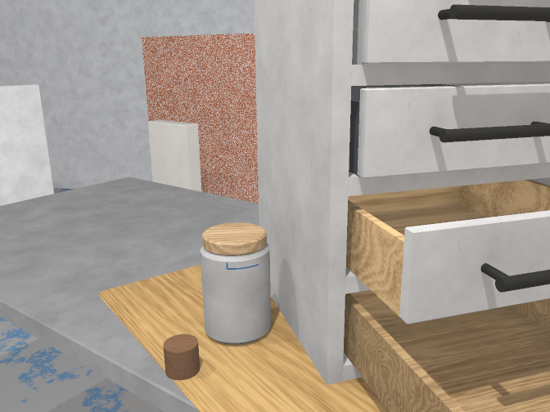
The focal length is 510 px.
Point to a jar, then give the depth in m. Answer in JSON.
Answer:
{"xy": [236, 282], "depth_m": 0.557}

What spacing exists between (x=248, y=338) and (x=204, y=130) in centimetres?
157.3

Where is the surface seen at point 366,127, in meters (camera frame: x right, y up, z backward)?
(0.078, 0.067, -0.434)

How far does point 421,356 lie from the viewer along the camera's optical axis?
0.52m

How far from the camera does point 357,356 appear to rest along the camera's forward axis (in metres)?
0.50

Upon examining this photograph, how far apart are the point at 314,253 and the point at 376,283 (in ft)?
0.28

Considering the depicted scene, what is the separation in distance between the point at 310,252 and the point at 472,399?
202mm

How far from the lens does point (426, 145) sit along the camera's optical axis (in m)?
0.46

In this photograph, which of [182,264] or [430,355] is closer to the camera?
[430,355]

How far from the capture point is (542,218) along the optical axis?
0.40m

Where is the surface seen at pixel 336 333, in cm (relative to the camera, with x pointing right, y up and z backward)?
(6.1, -12.6, -49.8)

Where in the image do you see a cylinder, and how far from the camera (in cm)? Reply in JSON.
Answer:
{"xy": [182, 356], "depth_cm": 51.7}

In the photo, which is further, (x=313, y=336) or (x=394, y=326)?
(x=394, y=326)

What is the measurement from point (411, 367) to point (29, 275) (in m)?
0.62

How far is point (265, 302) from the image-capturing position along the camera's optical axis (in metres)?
0.59

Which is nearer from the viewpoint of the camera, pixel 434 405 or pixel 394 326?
pixel 434 405

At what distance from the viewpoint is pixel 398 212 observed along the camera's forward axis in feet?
2.19

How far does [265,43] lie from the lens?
61.2cm

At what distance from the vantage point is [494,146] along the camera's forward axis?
1.563 feet
